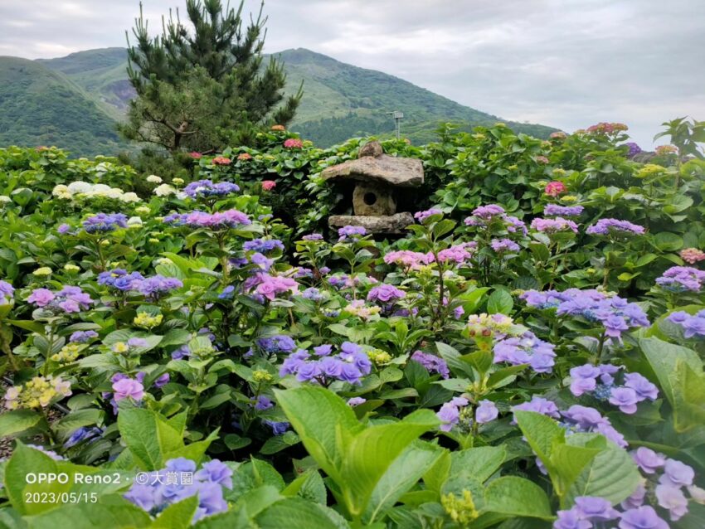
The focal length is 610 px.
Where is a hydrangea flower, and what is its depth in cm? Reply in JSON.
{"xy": [184, 487], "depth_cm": 73.0}
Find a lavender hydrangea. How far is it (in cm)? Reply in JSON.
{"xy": [526, 351], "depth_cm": 119.3}
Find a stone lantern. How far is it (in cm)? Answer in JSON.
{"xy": [376, 189], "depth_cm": 414.0}
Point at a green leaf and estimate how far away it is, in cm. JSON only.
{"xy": [319, 423], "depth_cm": 80.4}
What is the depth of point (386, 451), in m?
0.725
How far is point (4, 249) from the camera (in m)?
2.711
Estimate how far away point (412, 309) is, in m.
1.976
